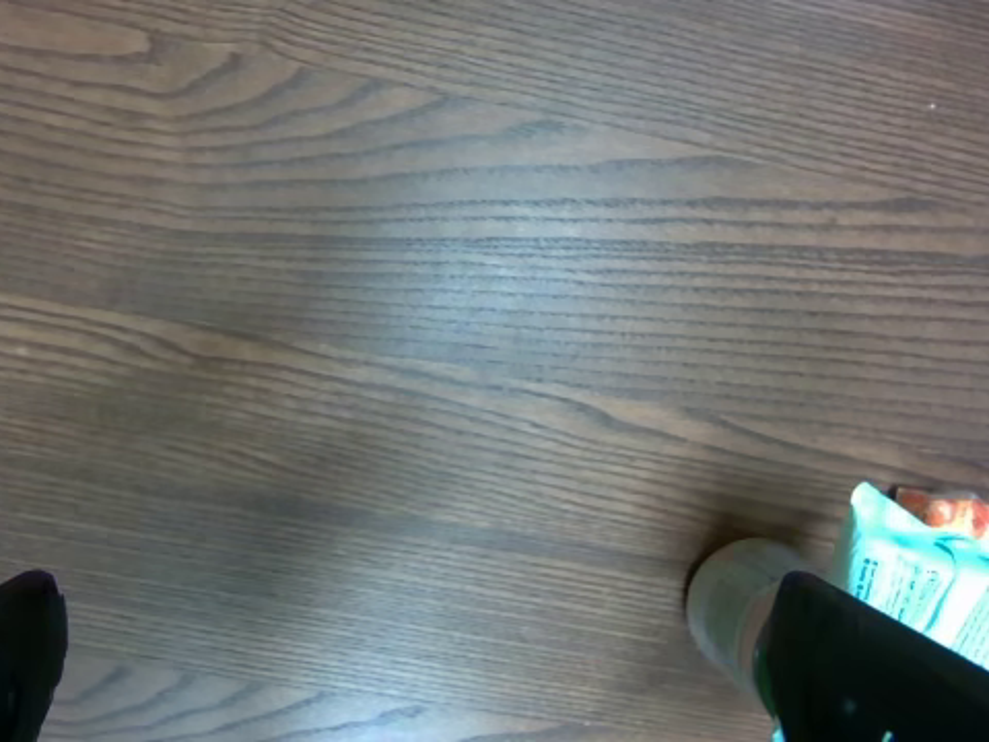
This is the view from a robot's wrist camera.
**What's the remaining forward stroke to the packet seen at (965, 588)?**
0.09 m

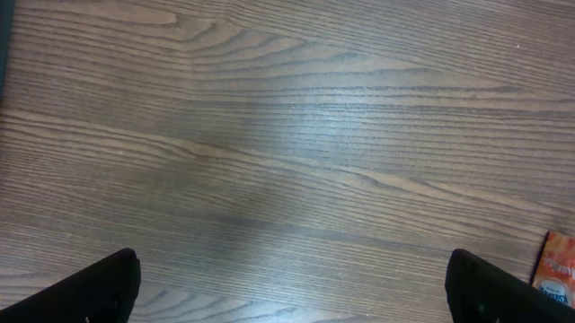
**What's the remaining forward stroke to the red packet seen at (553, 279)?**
0.16 m

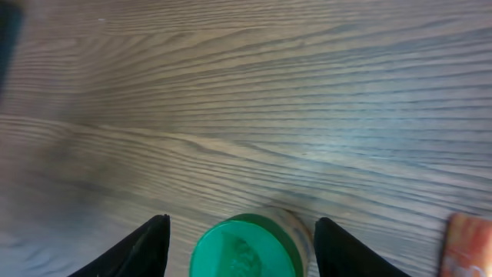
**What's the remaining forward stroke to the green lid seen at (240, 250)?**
0.03 m

